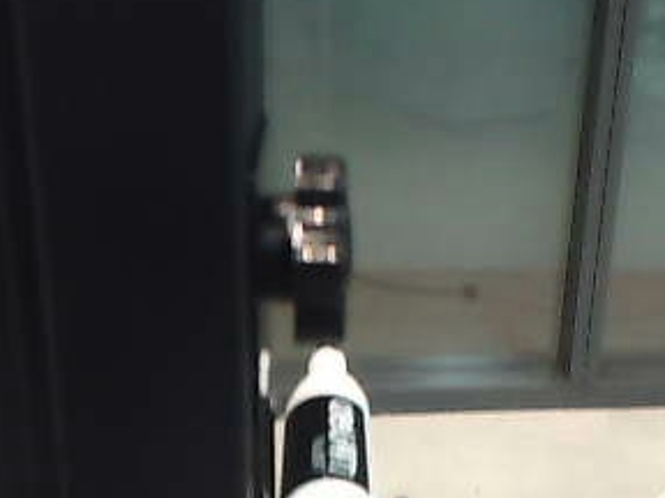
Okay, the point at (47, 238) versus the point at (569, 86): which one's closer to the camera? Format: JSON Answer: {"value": "point at (47, 238)"}
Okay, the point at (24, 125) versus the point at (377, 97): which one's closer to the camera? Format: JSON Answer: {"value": "point at (24, 125)"}
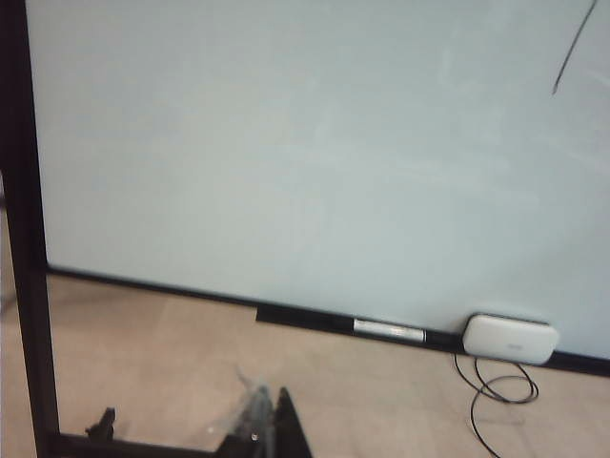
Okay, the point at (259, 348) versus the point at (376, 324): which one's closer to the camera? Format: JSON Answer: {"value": "point at (376, 324)"}
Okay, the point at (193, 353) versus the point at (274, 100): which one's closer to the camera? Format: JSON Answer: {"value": "point at (274, 100)"}
